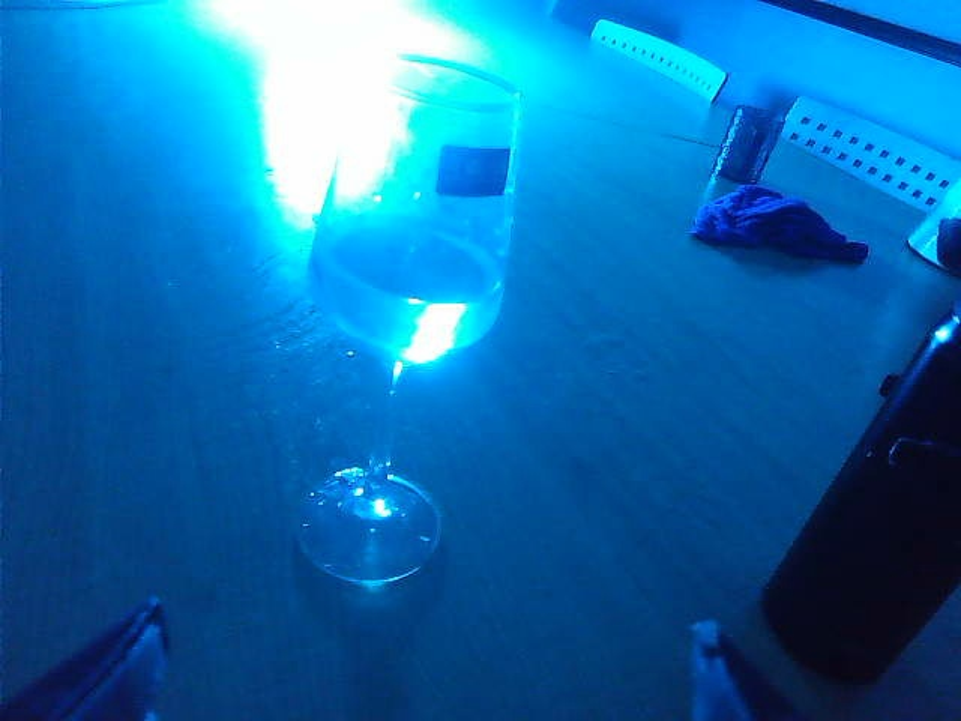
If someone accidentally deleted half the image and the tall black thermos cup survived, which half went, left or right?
left
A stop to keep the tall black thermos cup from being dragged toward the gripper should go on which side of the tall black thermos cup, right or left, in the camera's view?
left
